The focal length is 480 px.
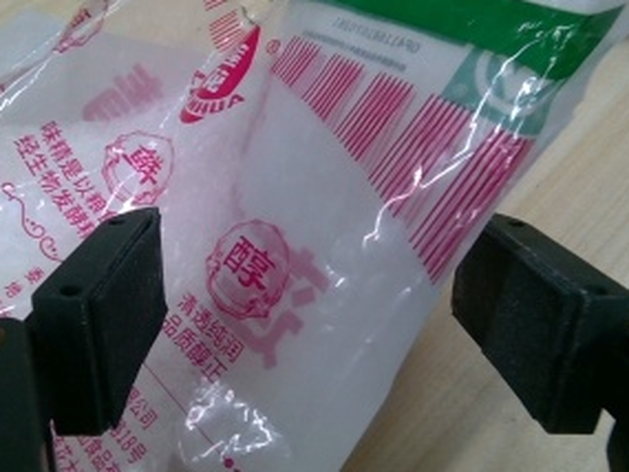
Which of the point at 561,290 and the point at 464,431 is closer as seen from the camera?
the point at 561,290

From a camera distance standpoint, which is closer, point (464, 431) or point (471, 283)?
point (471, 283)

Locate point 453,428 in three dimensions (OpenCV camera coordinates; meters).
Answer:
(0.033, 0.046, 0.117)

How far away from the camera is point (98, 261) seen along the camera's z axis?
0.233ft

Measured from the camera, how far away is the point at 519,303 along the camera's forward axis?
7.8 centimetres

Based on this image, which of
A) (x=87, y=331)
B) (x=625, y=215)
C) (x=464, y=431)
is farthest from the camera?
(x=625, y=215)

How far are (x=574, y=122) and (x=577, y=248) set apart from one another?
0.042 meters

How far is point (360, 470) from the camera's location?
0.371 ft

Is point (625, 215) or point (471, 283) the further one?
point (625, 215)

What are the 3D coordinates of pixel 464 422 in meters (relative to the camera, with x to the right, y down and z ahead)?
(0.036, 0.045, 0.117)

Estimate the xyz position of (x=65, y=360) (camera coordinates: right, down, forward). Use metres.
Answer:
(-0.034, 0.017, 0.062)

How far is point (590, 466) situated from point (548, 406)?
0.060 metres

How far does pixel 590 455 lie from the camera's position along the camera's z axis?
11.5 cm

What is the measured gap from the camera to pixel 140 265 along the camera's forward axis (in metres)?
0.079

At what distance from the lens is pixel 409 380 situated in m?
0.121

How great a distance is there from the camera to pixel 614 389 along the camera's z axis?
2.62 inches

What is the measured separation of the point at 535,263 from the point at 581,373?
0.056 ft

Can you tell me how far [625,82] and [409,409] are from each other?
122mm

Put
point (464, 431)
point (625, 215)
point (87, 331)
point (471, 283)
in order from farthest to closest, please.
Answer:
point (625, 215) > point (464, 431) > point (471, 283) > point (87, 331)

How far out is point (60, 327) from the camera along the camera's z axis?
62 mm

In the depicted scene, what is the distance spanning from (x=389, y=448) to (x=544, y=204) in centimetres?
8.0

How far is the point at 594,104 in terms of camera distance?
15.3cm
